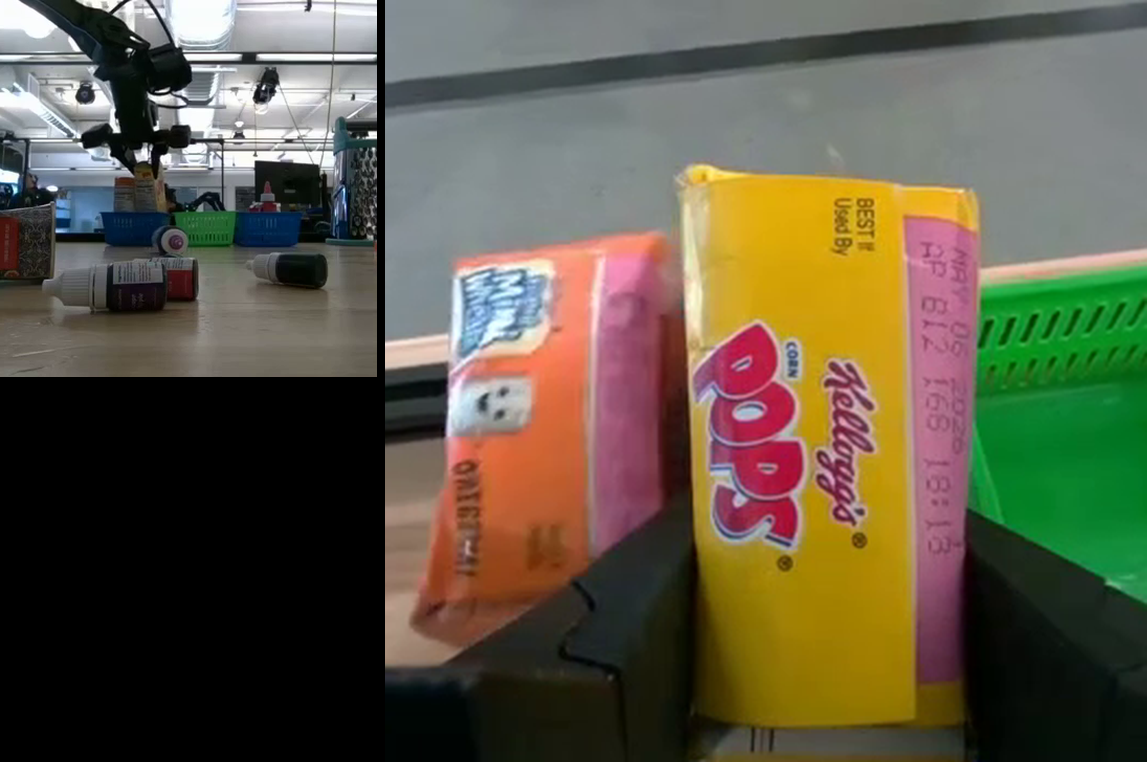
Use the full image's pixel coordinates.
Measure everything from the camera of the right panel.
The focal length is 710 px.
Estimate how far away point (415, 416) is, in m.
0.248
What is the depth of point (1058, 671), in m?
0.067
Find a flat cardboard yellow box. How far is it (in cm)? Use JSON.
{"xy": [822, 437], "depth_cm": 8.0}
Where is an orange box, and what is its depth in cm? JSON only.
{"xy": [551, 416], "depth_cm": 11.4}
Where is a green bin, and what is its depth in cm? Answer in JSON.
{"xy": [1139, 470], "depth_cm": 24.0}
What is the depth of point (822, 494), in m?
0.079
